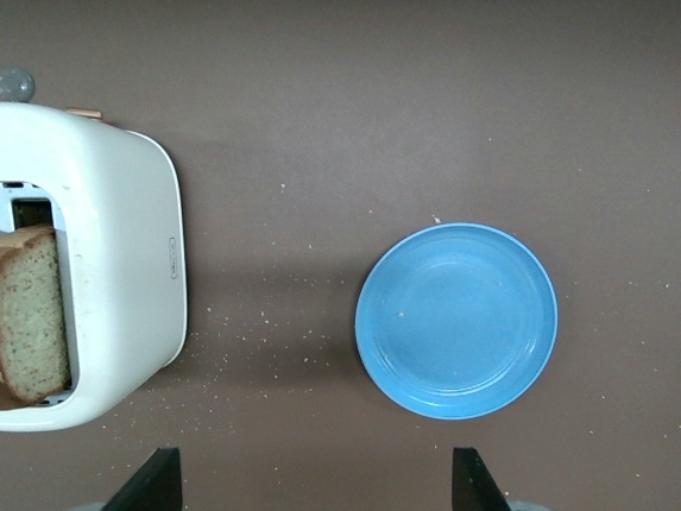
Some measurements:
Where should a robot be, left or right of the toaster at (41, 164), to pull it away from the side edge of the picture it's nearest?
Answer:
Right
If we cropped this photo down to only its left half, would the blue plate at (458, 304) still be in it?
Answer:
No
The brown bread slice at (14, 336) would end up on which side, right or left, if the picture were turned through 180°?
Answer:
Right
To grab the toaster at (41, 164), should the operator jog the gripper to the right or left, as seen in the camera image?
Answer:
Left
